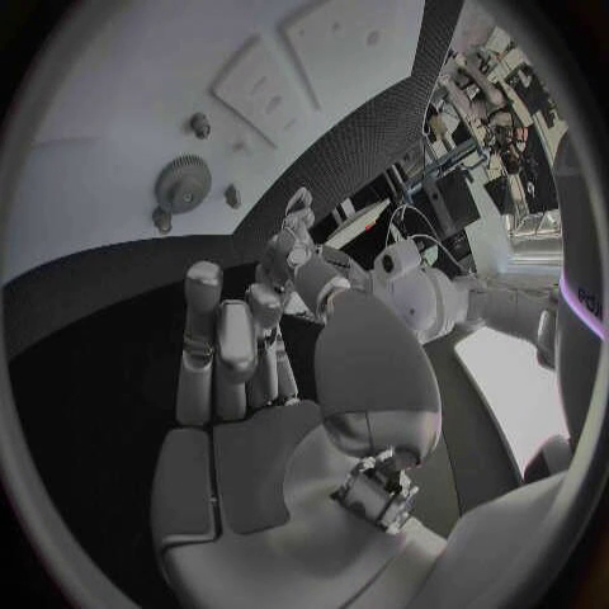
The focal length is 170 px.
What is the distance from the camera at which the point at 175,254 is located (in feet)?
0.773

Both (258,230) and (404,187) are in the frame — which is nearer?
(258,230)

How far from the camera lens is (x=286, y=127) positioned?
0.157 meters

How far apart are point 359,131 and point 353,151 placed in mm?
61

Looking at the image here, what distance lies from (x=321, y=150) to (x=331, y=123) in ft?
0.182

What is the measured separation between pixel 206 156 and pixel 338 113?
17.6 centimetres

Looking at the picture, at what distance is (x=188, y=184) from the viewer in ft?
0.428

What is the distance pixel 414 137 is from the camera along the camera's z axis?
340 millimetres

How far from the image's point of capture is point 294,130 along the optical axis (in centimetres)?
16.8

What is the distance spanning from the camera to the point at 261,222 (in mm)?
366

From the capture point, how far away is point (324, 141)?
0.737 feet

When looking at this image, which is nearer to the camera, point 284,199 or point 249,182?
point 249,182

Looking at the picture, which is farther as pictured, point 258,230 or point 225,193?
point 258,230

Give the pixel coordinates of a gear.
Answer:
(184, 182)

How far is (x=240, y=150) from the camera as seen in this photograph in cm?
15.5

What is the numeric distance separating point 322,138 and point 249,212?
165 mm

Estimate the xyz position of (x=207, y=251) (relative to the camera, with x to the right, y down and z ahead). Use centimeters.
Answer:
(-18.6, -8.4, 30.8)

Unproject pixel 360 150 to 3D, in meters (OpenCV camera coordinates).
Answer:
(0.134, -0.270, 0.304)
